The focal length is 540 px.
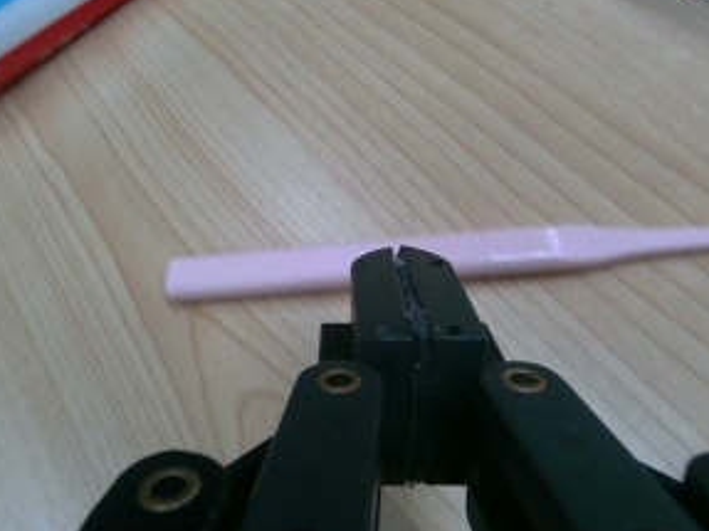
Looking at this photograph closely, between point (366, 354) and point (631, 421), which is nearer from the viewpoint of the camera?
point (366, 354)

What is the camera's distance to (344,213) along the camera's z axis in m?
0.158

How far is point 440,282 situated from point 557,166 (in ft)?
0.289

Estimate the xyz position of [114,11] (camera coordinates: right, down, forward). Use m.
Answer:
(-0.096, -0.102, 0.212)

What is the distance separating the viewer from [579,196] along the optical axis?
15.4 centimetres

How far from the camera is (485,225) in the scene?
0.151m

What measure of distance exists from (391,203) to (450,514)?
0.276ft

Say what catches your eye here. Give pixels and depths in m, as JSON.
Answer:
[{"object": "toothbrush", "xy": [495, 253], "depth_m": 0.146}]

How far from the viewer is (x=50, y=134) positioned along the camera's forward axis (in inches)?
7.21

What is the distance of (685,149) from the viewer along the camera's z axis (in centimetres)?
15.8

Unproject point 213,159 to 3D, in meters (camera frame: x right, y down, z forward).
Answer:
(-0.045, -0.034, 0.172)

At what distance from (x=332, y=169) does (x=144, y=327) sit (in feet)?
0.235

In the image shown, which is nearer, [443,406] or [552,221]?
[443,406]

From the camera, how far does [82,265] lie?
15.7 centimetres

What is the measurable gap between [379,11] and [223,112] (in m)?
0.071

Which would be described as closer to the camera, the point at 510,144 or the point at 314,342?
the point at 314,342

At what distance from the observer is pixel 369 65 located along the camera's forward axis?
185mm

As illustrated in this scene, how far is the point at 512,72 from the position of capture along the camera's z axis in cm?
17.8
